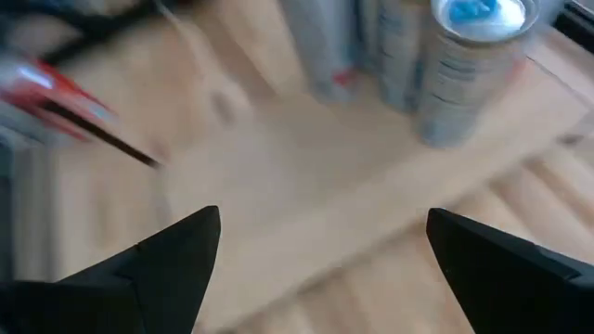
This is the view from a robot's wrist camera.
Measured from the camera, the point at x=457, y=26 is 0.172 meters away.
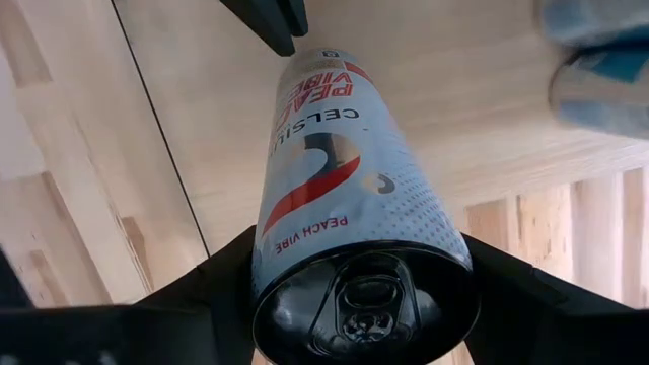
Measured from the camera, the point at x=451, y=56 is 0.215 meters away.
